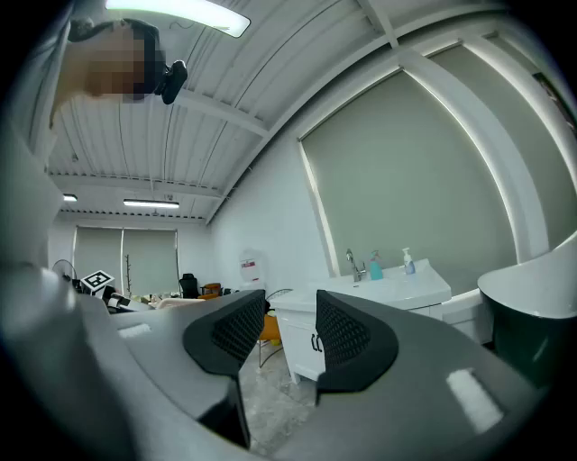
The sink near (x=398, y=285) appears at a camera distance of 58 cm.
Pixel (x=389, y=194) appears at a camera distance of 94 cm.
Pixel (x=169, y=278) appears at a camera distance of 310 cm.
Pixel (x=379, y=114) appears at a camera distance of 94 cm.
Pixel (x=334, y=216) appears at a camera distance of 129 cm.
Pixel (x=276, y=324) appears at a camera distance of 99 cm.
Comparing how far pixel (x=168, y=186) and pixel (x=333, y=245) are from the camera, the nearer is pixel (x=333, y=245).
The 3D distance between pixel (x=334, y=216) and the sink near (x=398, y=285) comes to 84 cm.
